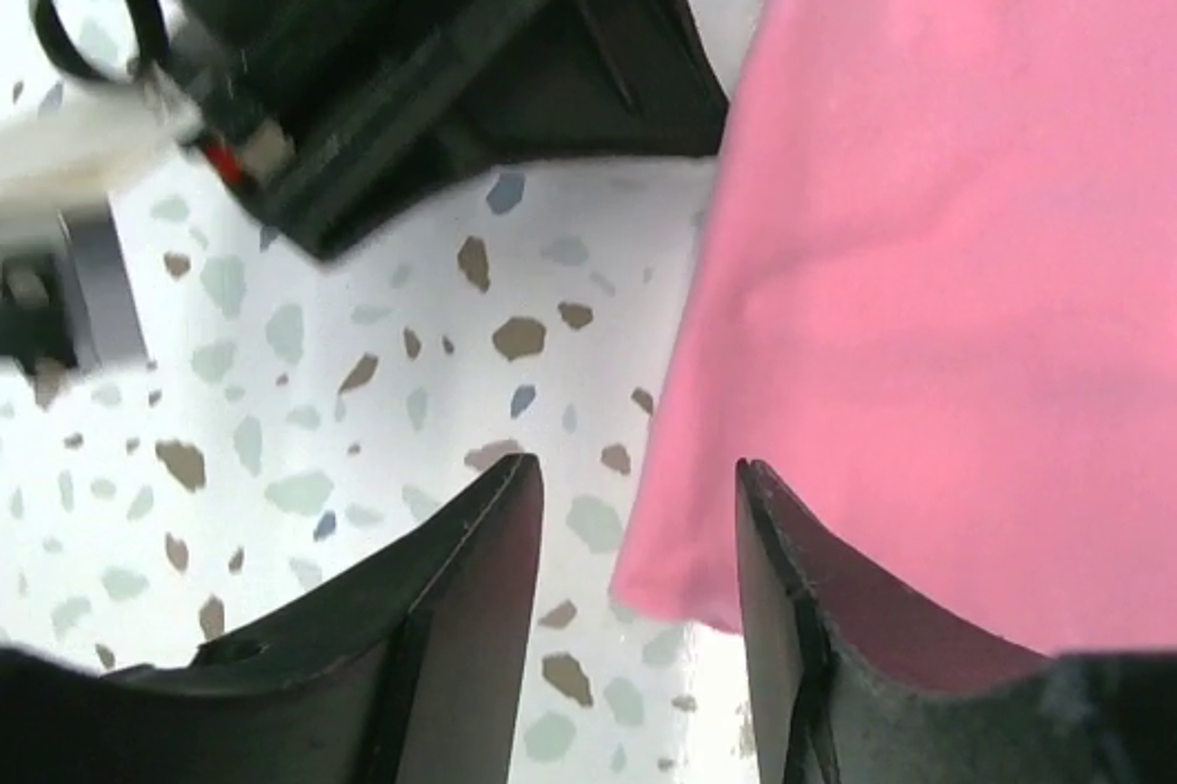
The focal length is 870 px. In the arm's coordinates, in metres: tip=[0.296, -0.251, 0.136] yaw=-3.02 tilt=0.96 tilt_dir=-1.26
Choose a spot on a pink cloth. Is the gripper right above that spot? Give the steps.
Pink cloth: pixel (1035, 296)
Spot straight below the gripper: (736, 450)
Error right in the picture ≈ 0.080 m
Error up in the picture ≈ 0.041 m
Picture right, in the arm's axes = (cos(yaw), sin(yaw)) = (cos(-3.02), sin(-3.02)) = (-0.993, -0.121)
Picture up, in the arm's axes = (-sin(yaw), cos(yaw)) = (0.121, -0.993)
Move = error right * picture right + error up * picture up = 0.080 * (-0.993, -0.121) + 0.041 * (0.121, -0.993) = (-0.074, -0.050) m
Target = tip + move = (0.296, -0.251) + (-0.074, -0.050) = (0.222, -0.301) m
Distance to move = sqrt((-0.074)^2 + (-0.050)^2) = 0.089 m
Lined up (within 0.02 m)? 0.089 >= 0.02, so no
